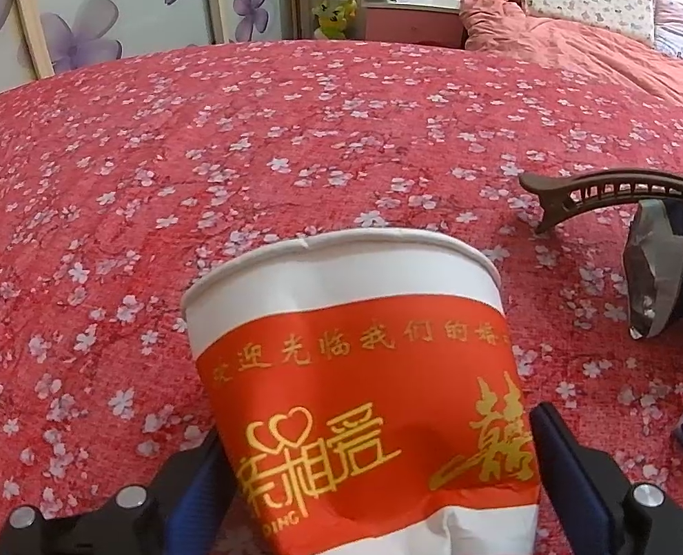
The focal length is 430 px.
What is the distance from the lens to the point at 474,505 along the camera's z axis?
0.074 metres

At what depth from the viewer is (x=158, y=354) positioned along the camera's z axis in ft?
0.453

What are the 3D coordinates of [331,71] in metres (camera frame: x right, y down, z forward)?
(-0.011, -0.154, 0.291)

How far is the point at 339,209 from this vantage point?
182 millimetres

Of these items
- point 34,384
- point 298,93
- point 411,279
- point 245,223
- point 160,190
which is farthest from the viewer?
point 298,93

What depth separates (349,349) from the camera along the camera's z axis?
0.088 metres

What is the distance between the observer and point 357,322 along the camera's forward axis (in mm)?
91

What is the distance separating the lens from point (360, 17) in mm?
1719

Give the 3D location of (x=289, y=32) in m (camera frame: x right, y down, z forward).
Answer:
(-0.302, -1.267, 1.928)

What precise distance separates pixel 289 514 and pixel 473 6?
1.785 meters

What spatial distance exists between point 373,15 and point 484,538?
1.933 m

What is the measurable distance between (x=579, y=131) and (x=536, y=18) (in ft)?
5.178

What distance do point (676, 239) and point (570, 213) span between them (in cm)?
4.9

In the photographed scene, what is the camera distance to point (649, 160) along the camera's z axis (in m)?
0.216

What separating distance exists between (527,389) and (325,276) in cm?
7.7

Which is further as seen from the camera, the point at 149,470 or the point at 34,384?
the point at 34,384

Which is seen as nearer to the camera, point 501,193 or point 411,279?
point 411,279

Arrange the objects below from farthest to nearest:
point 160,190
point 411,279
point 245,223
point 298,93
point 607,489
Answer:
point 298,93
point 160,190
point 245,223
point 411,279
point 607,489

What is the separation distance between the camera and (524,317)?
0.463 feet

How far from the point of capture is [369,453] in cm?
7.9

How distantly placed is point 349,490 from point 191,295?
6.0cm

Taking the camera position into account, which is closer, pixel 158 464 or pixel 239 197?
pixel 158 464

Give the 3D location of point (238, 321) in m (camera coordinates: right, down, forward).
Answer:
(-0.023, 0.010, 0.092)
